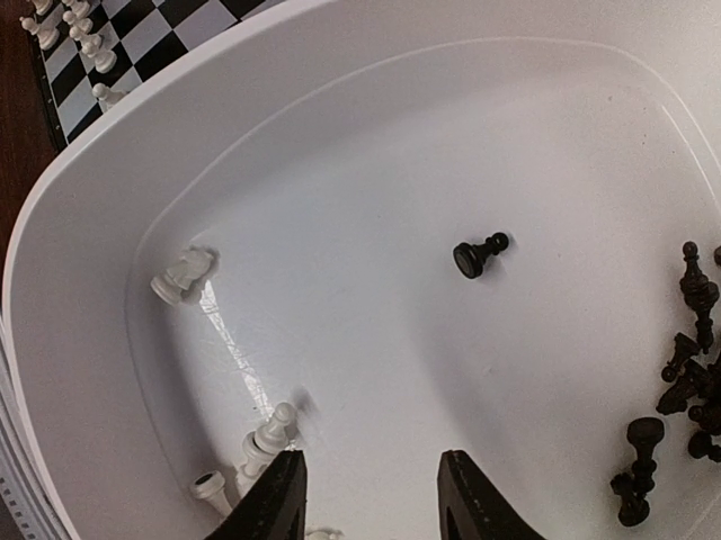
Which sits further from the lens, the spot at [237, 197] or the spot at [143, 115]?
spot at [237, 197]
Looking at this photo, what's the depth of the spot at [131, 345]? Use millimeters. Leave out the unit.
163
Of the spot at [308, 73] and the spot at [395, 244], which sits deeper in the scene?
spot at [395, 244]
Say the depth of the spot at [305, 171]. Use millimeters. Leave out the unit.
173
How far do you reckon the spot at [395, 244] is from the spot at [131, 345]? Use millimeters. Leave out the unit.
139
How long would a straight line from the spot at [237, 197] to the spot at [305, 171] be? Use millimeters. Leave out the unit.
35
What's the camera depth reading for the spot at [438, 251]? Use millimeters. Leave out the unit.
165
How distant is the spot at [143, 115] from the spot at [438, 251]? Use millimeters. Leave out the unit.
128
